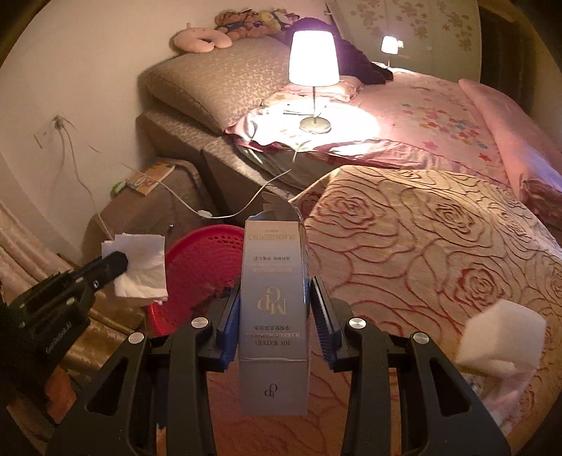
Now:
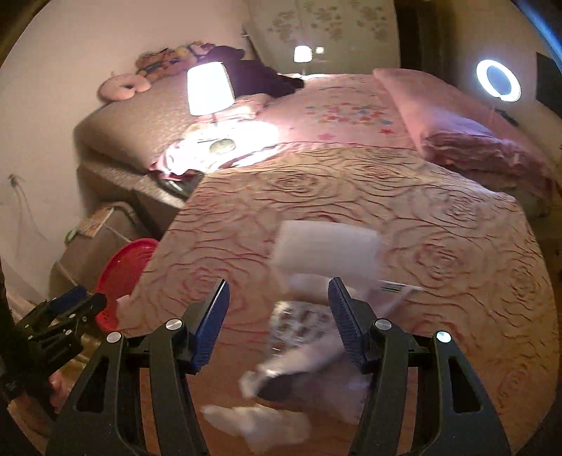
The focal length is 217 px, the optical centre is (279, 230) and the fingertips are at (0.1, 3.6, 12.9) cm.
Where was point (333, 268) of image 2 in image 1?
[521, 357]
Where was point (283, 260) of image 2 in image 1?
[498, 349]
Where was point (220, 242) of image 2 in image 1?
[385, 282]
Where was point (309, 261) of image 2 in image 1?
[513, 350]
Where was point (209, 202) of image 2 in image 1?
[360, 213]
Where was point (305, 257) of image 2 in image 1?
[511, 346]
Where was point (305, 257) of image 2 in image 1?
[512, 346]
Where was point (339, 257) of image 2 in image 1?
[529, 348]
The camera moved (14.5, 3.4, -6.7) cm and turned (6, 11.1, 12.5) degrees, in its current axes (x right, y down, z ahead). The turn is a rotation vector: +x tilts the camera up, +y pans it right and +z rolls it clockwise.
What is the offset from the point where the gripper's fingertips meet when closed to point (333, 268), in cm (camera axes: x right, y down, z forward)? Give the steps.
Same point in image 1: (521, 357)
Lens distortion: too large to triangulate
Depth by eye ≈ 14.5 cm
Right of the camera = (x - centre x) * depth / focal length = (333 - 279) * 14.5 / 217 = 3.6 cm
Down from the camera = (y - centre y) * depth / focal length = (268 - 230) * 14.5 / 217 = 2.5 cm
Offset = (right, down, depth) - fingertips = (3.6, 2.5, 14.5) - (0.1, 3.6, 12.9) = (3.5, -1.1, 1.6) cm
Is that point where the fingertips would close? no
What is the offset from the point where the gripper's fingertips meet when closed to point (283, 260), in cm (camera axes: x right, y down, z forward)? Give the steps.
Same point in image 1: (498, 349)
Lens distortion: too large to triangulate
Depth by eye ≈ 15.7 cm
Right of the camera = (x - centre x) * depth / focal length = (283 - 279) * 15.7 / 217 = 0.3 cm
Down from the camera = (y - centre y) * depth / focal length = (260 - 230) * 15.7 / 217 = 2.2 cm
Offset = (right, down, depth) - fingertips = (0.3, 2.2, 15.7) - (0.1, 3.6, 12.9) = (0.2, -1.4, 2.8) cm
Is that point where the fingertips would close? no
